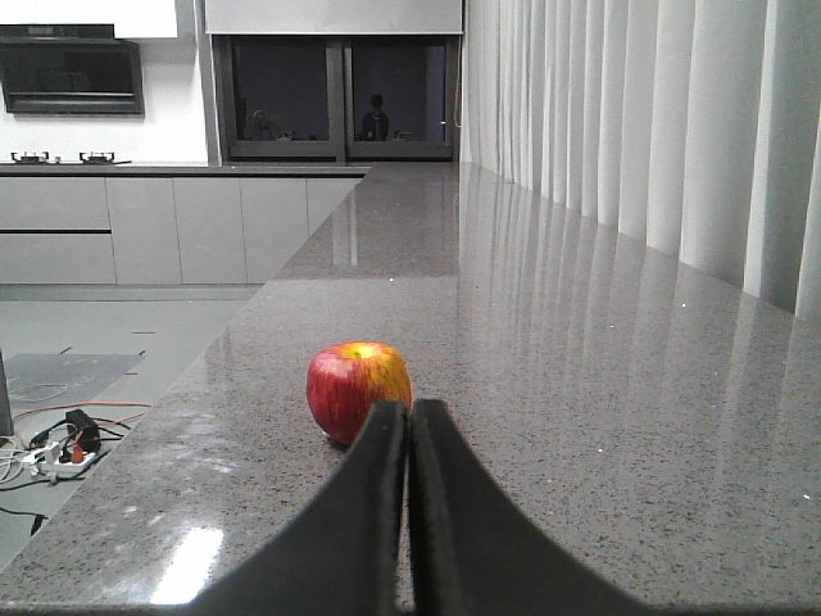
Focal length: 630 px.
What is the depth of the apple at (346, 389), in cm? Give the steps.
Physical size ≈ 7.0 cm
Edges: (312, 411), (401, 357)
Apparent size = √((401 - 312)² + (411 - 357)²) = 104 px
Depth = focal length × physical size / apparent size = 630 × 7.0 / 104 = 42.4 cm
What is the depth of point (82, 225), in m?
3.933
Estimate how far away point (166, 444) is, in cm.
44.5
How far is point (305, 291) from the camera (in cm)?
86.8
